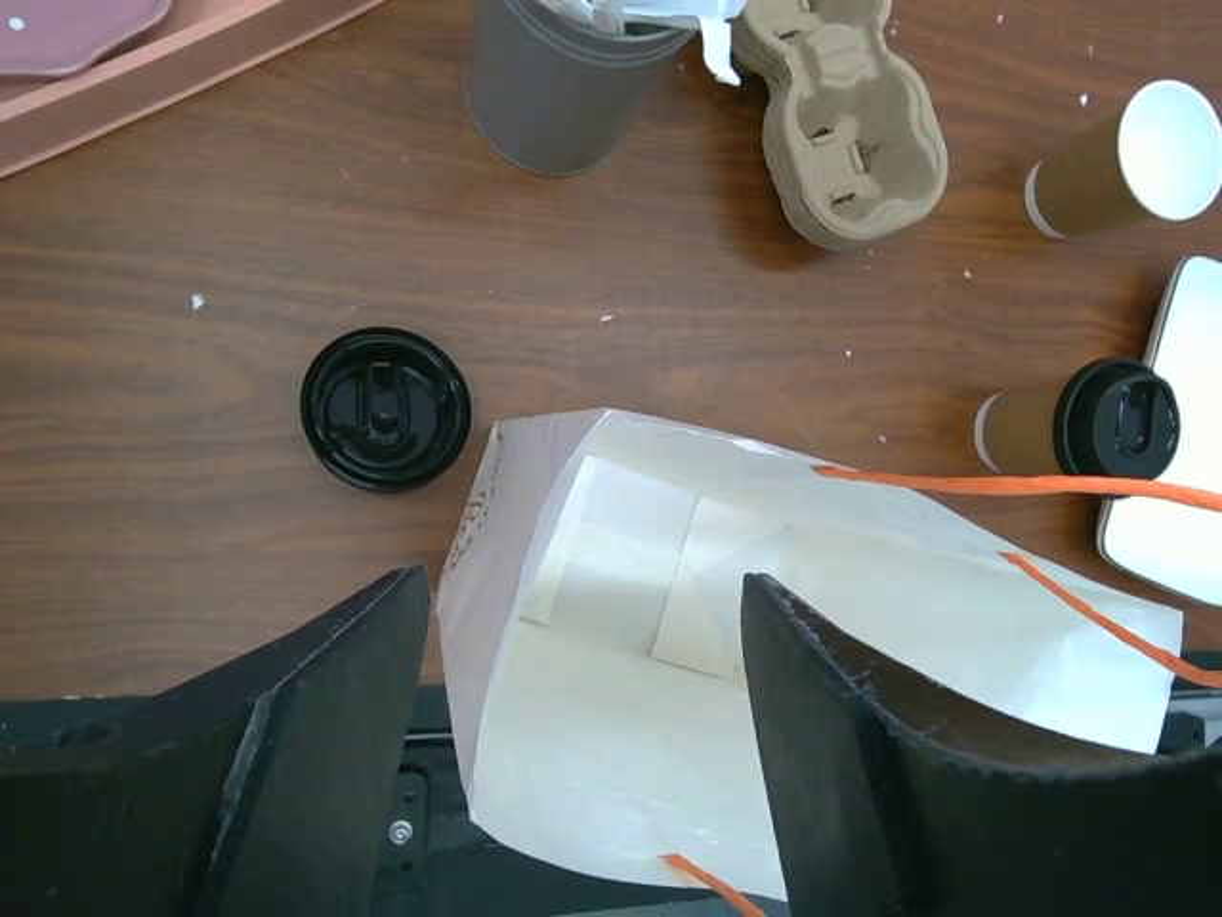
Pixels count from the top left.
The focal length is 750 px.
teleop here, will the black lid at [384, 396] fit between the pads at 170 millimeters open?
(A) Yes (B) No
A

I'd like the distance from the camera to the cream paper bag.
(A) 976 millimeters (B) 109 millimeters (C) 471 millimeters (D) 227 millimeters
C

